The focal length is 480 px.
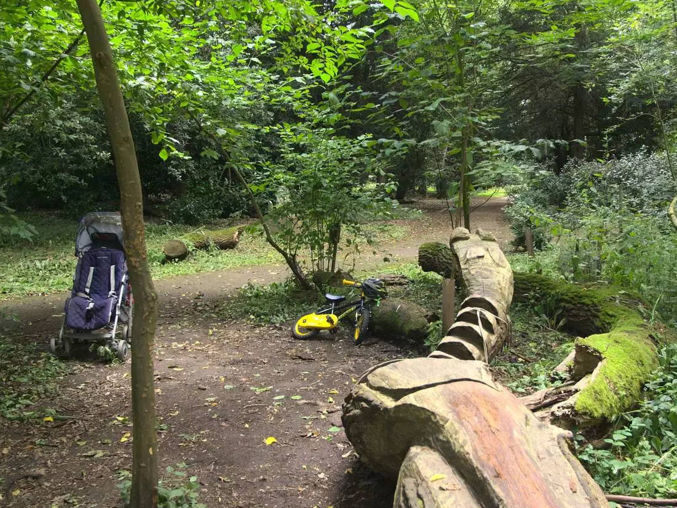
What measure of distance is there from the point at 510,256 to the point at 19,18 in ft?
32.4

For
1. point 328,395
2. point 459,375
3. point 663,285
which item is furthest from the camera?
point 663,285

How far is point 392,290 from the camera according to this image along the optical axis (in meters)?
7.76

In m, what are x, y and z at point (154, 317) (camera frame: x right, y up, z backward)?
(-0.99, -0.34, -2.65)

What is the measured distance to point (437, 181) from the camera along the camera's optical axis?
42.3 feet

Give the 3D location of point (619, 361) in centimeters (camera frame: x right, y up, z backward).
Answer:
(206, -79, -338)

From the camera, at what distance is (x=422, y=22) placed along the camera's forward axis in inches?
231

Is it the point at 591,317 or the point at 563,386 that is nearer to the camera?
the point at 563,386

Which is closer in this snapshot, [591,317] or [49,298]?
[591,317]

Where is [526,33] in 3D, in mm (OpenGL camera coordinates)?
(2343, 2731, -5904)

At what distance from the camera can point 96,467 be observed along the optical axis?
11.0 ft

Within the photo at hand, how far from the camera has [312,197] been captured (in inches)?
299

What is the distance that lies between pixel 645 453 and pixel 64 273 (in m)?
10.9

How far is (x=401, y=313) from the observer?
5.98 meters

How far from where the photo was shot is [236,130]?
7.13 metres

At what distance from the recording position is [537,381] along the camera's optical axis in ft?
12.8

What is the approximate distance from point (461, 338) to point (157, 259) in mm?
9483

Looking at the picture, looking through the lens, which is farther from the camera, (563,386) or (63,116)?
(63,116)

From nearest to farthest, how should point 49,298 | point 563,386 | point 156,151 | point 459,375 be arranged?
point 459,375 < point 563,386 < point 49,298 < point 156,151

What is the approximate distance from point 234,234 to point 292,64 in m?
7.70

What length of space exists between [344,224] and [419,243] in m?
7.28

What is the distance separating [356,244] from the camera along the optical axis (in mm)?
8369

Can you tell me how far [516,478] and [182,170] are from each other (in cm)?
1509
